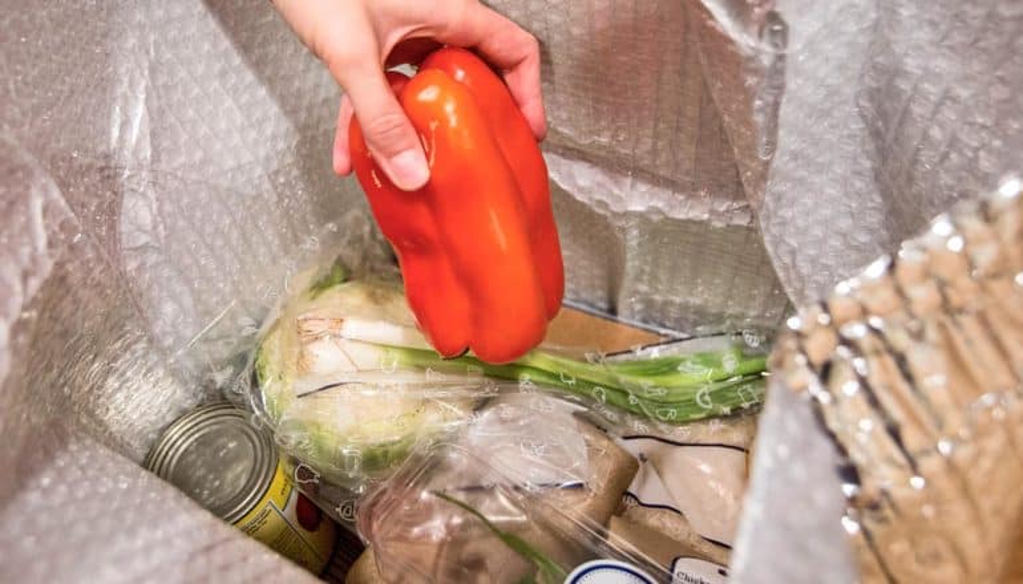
the depth at the tin can located at (243, 482), in cm? Round it.
61
the depth at the surface at (284, 80), in cm? Round it.
61
the depth at the red bell pepper located at (469, 213), in cm? Round it.
49
the depth at the surface at (133, 359), in cm? Round it.
59
the depth at the surface at (251, 479), in cm? Round it.
60
the depth at the surface at (98, 478), in cm? Round it.
49
What's the length of the vector from the tin can located at (243, 482) to the red bell pepper located at (469, 213), in cm? Round it.
21
